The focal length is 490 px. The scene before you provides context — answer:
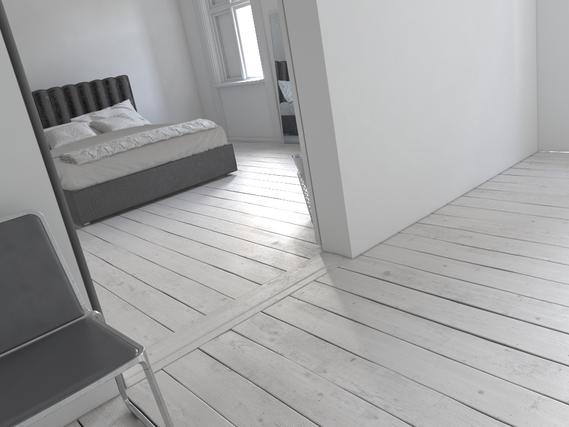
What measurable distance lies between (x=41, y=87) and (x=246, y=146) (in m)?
2.63

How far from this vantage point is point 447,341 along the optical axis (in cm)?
184

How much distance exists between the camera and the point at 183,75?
7319mm

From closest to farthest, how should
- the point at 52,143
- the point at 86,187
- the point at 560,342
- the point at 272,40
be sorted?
the point at 560,342 < the point at 86,187 < the point at 52,143 < the point at 272,40

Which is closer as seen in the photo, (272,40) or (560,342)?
(560,342)

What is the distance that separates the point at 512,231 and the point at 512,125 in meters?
1.35

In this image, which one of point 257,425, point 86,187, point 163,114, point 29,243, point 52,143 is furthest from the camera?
point 163,114

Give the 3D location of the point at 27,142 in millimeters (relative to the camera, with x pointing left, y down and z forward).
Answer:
(811, -218, 1556)

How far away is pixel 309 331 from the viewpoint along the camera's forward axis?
2.05 m

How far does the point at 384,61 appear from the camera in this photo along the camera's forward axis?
2.62 m

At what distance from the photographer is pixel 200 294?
2.56 m

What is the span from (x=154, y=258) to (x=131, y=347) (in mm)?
1952

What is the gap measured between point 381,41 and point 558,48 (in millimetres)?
1875

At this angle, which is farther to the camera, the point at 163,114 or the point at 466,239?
the point at 163,114

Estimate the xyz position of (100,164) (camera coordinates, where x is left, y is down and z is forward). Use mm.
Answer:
(1555, -397, 4171)

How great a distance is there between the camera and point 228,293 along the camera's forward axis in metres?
2.52

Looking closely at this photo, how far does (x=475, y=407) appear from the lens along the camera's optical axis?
1499 millimetres

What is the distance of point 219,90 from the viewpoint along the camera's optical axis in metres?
7.08

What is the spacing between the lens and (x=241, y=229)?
11.2 ft

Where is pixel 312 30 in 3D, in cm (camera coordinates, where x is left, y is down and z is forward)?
(-13, -86, 234)

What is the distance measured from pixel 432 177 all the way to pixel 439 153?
160mm

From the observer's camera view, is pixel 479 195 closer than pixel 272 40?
Yes

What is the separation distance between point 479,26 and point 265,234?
1941 millimetres
